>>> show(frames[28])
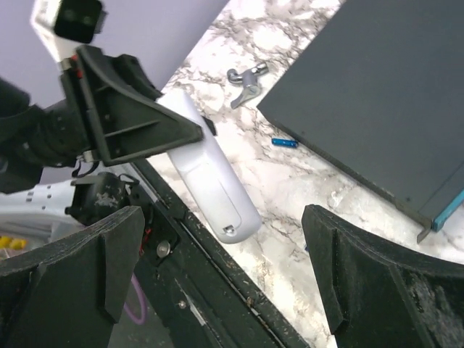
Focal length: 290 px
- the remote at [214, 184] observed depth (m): 0.239
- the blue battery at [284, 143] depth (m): 0.442
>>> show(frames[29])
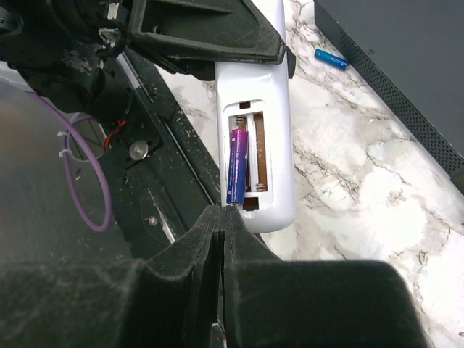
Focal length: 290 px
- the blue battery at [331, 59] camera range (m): 0.335
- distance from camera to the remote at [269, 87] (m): 0.157
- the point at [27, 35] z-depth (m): 0.226
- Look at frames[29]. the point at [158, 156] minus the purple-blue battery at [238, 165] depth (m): 0.232
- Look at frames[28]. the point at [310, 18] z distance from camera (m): 0.523
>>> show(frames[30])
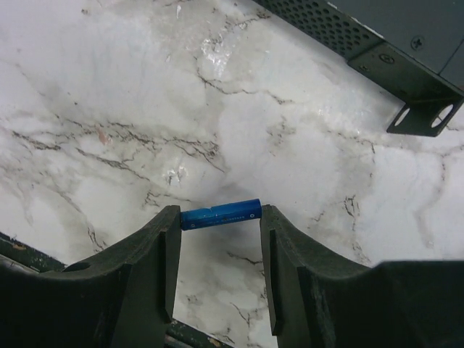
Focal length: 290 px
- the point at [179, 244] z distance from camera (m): 0.132
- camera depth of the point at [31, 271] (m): 0.205
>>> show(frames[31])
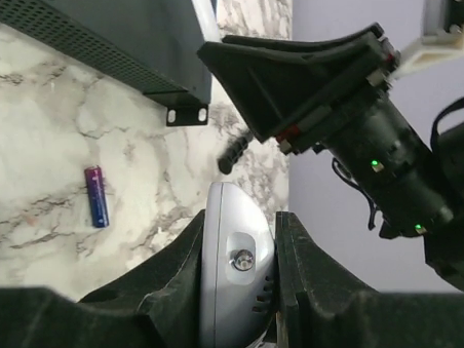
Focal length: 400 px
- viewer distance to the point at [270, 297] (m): 0.099
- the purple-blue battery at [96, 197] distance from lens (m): 0.292
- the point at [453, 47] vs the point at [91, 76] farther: point at [91, 76]
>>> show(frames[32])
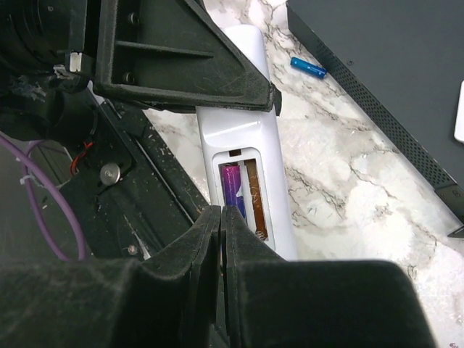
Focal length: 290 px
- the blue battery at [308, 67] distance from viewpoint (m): 0.321
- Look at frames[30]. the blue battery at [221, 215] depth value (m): 0.147
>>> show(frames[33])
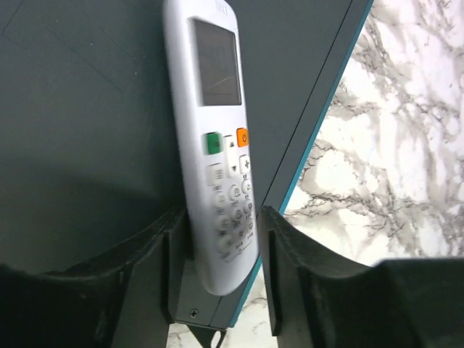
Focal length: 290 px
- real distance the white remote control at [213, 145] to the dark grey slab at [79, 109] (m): 0.061
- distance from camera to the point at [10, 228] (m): 0.116
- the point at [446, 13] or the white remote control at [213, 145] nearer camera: white remote control at [213, 145]
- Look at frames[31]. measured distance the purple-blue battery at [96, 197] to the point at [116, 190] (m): 0.030
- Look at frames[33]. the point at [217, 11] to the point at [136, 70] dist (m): 0.047
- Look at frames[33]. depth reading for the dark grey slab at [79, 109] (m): 0.125
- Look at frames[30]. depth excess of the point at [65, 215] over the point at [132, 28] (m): 0.024
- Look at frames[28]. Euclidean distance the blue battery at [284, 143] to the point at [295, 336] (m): 0.266
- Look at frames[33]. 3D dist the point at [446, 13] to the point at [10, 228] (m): 0.506
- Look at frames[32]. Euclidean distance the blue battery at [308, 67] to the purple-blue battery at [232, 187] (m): 0.227
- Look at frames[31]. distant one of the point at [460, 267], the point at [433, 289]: point at [433, 289]
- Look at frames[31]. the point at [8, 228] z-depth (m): 0.235
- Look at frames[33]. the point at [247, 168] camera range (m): 0.148
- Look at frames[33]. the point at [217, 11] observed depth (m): 0.130
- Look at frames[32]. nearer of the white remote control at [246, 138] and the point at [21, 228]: white remote control at [246, 138]
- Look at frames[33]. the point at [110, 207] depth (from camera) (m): 0.136
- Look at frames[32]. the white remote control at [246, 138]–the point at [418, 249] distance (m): 0.229
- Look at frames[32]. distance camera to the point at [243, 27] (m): 0.152
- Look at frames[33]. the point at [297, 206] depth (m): 0.263
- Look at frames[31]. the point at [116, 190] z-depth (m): 0.322
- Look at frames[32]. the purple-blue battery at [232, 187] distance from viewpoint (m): 0.154
